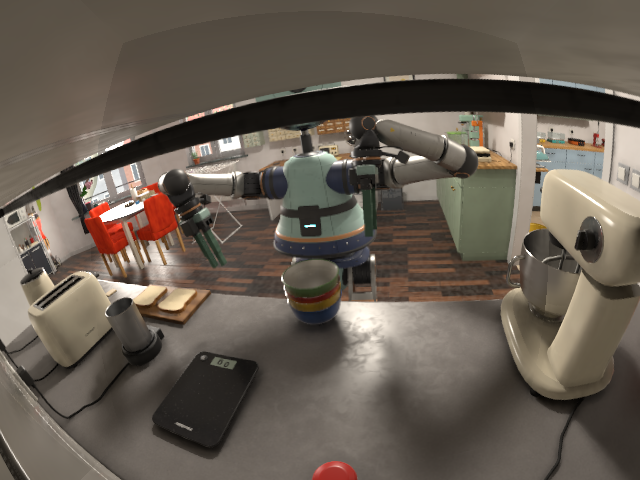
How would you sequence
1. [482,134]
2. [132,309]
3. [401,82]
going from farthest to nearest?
[482,134] → [132,309] → [401,82]

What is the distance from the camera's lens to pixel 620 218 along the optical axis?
0.764 ft

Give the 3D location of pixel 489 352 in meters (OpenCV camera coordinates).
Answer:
(0.351, 0.233, 0.502)

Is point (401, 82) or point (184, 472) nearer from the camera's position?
point (401, 82)

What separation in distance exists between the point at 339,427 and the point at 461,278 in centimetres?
211.7

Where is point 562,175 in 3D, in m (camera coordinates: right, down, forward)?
(0.439, -0.117, 0.390)

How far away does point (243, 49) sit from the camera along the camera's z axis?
90 mm

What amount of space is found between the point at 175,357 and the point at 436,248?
8.513 ft

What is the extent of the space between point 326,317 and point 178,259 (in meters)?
3.29

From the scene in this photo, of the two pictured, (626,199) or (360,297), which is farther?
(360,297)

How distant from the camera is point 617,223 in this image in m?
0.24

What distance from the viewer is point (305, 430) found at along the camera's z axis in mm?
428

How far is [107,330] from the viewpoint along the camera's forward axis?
27.77 inches

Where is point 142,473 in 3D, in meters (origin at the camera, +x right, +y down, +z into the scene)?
(-0.319, 0.420, 0.334)

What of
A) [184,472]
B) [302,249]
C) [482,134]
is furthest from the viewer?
[482,134]

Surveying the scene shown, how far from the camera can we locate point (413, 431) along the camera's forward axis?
392 mm

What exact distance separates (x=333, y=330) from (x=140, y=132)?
1.842ft

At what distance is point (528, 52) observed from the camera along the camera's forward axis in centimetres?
10.5

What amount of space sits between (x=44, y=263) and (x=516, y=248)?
663.9 cm

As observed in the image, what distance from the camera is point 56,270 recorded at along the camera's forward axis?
12.130ft

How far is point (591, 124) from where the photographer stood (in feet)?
8.93

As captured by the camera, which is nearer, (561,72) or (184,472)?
(561,72)

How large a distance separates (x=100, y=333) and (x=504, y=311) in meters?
1.10
